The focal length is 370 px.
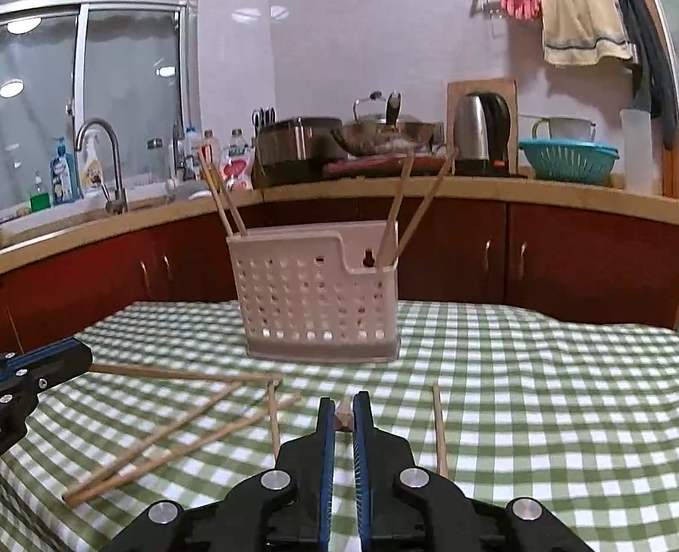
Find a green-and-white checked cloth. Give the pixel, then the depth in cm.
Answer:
(576, 423), 24.9 cm

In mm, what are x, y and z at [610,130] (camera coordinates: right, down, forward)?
(834, -485, 836)

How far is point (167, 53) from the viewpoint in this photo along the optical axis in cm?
144.6

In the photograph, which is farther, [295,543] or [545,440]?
[545,440]

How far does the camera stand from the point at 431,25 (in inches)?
44.28

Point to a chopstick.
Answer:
(342,415)

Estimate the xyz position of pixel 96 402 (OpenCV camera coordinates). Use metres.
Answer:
(-0.284, 0.138, 0.334)

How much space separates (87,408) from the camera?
0.321 metres

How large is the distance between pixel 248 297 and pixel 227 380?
0.100 metres

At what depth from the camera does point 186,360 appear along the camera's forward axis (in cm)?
43.2

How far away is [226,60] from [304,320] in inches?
65.10

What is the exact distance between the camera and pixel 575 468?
200mm

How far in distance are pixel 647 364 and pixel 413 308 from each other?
1.165 feet

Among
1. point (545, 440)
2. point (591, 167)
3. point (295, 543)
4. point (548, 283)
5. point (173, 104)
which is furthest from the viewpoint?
point (173, 104)

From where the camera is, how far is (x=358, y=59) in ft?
4.518

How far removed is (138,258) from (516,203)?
858 millimetres

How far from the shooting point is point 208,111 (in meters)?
1.489

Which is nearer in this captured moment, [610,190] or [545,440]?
[545,440]

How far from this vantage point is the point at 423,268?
79.5 centimetres
